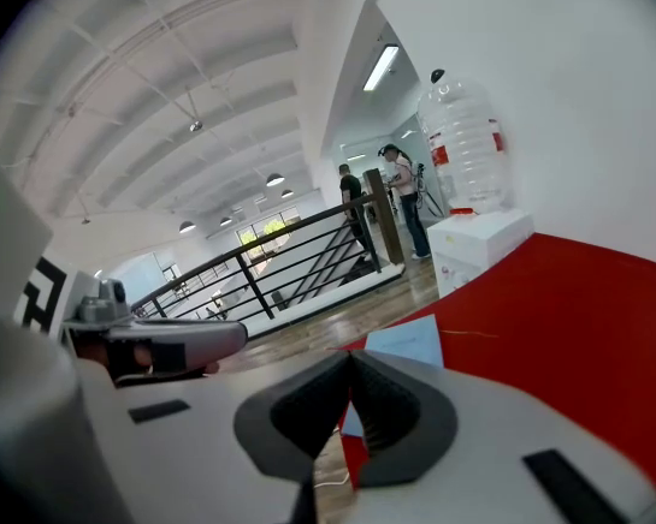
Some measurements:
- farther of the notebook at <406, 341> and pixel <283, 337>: pixel <283, 337>
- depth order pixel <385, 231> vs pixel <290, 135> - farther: pixel <290, 135>
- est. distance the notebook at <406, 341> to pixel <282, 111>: 515 centimeters
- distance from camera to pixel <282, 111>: 359 centimeters
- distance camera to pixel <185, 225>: 465 centimeters
